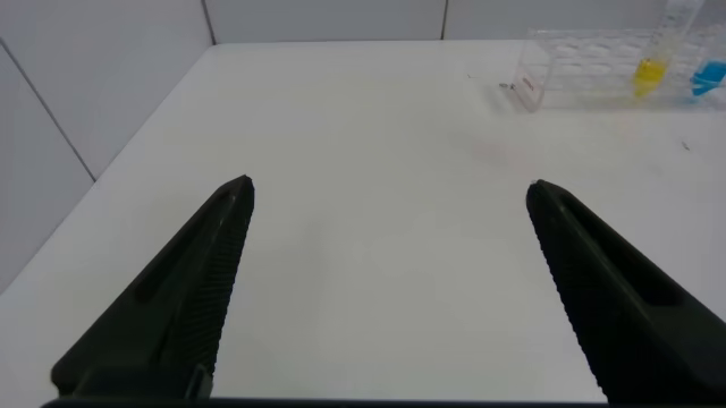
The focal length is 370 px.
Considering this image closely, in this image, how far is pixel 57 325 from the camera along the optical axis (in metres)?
0.25

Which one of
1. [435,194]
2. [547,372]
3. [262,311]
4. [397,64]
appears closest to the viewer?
[547,372]

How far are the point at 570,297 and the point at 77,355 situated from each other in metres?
0.11

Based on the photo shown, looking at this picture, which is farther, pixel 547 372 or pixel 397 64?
pixel 397 64

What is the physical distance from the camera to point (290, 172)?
0.36 metres

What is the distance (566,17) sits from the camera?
61.0 centimetres

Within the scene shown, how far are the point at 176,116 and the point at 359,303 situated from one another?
343mm

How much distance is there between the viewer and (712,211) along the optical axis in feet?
1.03

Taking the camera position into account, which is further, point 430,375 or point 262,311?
point 262,311

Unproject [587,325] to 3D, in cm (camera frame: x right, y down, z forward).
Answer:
(5.5, 2.9, 8.6)

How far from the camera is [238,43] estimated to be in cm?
62.2

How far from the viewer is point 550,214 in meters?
0.10

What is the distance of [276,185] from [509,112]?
292 millimetres

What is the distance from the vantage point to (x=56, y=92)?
31.0 cm

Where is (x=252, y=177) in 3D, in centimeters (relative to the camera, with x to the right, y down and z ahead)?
(-10.2, -2.5, 36.0)

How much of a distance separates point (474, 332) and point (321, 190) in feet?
0.59

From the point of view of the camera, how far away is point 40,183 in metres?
0.30

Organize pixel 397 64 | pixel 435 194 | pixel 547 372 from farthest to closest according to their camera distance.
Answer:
1. pixel 397 64
2. pixel 435 194
3. pixel 547 372

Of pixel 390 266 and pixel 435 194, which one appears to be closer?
pixel 390 266

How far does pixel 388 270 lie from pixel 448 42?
481mm

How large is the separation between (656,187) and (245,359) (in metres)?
0.38

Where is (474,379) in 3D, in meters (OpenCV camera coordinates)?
(0.071, 0.106, 0.218)

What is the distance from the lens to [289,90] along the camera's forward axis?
1.616 ft
